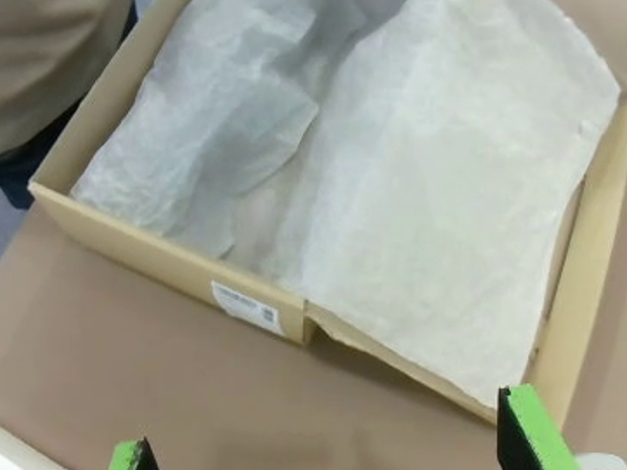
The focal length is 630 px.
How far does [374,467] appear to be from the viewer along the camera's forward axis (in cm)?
46.0

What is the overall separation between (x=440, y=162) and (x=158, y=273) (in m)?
0.23

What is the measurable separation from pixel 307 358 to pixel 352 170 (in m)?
0.16

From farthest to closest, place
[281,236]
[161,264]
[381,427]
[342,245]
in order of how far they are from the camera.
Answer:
[281,236], [381,427], [161,264], [342,245]

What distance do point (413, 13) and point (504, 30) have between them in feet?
0.29

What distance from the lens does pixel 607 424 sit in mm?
474

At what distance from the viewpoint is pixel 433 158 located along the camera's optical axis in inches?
17.49

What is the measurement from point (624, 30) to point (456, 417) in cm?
45.8

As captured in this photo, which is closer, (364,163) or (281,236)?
(364,163)

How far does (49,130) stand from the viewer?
2.343ft

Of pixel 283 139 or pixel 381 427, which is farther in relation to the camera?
pixel 283 139

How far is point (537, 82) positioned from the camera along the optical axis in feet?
1.66

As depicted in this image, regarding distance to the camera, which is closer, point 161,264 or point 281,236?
point 161,264

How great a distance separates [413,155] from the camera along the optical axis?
0.43m

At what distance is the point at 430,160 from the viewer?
1.453ft

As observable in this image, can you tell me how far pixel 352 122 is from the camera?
0.46m

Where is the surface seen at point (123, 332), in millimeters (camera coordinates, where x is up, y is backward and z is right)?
(-80, -493, -154)

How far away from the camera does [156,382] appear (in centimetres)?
47.9

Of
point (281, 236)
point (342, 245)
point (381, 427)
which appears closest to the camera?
point (342, 245)

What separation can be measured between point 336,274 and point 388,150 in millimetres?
96

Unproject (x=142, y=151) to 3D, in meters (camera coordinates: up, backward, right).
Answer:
(0.061, -0.449, -0.125)

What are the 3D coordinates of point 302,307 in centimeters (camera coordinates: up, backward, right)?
(-4.4, -38.1, -0.7)

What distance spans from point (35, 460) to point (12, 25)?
16.62 inches
